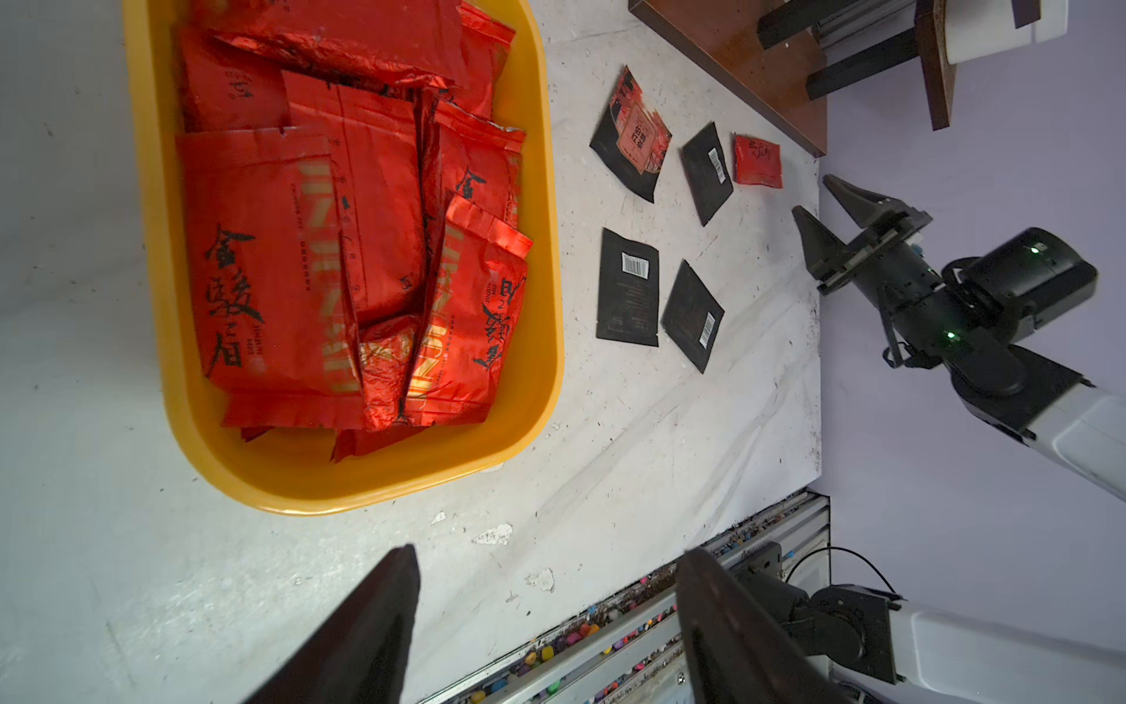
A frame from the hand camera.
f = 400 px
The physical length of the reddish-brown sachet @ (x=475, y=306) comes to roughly 10.6 centimetres.
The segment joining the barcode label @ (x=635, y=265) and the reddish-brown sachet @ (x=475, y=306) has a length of 19.6 centimetres.
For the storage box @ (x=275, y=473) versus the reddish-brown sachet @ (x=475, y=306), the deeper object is the reddish-brown sachet.
